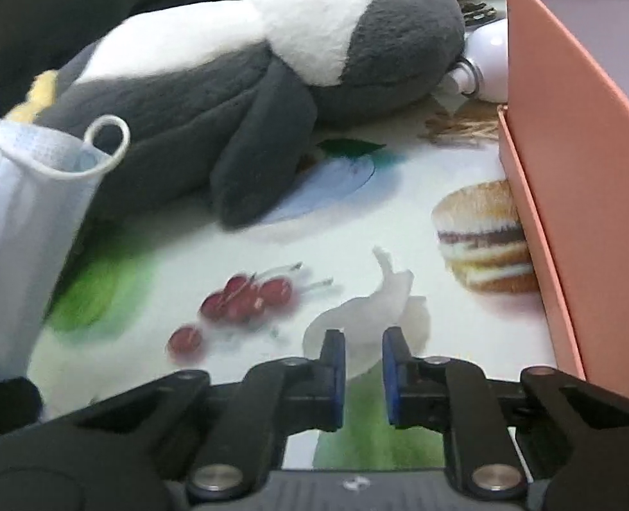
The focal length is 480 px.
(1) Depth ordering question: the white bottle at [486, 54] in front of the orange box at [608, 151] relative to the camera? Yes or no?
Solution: no
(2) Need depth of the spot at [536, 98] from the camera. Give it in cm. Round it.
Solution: 19 centimetres
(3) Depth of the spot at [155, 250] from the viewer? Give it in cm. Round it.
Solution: 28 centimetres
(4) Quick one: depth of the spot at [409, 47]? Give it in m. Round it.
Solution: 0.26 metres
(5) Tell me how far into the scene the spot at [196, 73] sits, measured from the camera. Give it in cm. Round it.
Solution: 25 centimetres
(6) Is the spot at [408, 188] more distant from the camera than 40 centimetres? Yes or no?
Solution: no
